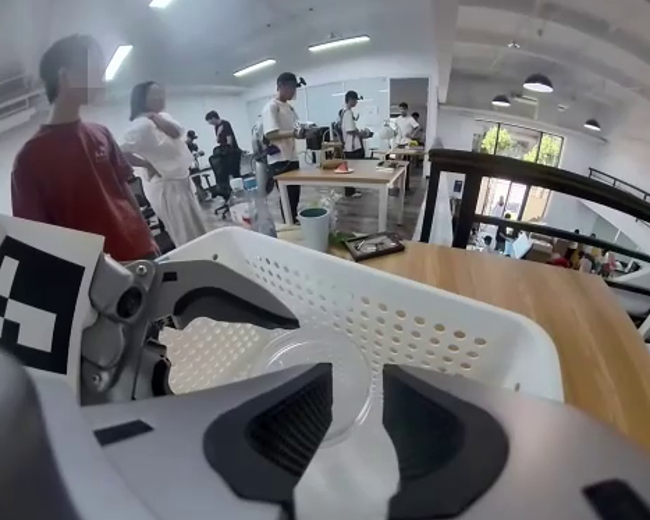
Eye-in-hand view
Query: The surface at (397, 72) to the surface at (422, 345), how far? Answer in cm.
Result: 547.4 cm
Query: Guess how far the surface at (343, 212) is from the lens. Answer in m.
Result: 3.175 m
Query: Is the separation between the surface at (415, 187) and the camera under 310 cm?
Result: no
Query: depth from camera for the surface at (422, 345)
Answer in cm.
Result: 15.8 cm
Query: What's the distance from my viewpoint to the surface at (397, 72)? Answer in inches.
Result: 137.2 in
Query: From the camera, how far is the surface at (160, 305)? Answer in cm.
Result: 12.2 cm
